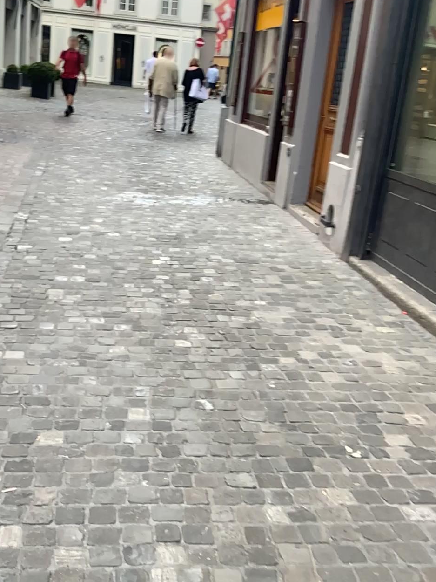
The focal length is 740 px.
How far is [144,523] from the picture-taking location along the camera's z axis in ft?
7.66

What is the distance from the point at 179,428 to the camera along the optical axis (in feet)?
9.75

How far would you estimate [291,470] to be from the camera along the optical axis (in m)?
2.74

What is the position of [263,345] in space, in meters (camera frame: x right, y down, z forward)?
(0.24, 0.29, 3.94)

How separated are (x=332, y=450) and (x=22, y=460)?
3.89 ft

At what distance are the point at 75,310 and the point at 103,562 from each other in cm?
223

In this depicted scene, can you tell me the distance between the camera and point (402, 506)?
8.43ft

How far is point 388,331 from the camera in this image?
4.31 meters

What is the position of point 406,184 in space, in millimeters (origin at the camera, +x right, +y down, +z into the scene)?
(1226, -692, 4889)

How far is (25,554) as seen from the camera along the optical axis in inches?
83.9

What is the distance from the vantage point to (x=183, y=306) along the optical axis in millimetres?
4417

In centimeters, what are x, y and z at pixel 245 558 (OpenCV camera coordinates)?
(8, 80, 222)

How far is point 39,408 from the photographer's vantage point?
302cm

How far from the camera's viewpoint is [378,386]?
3.56 metres
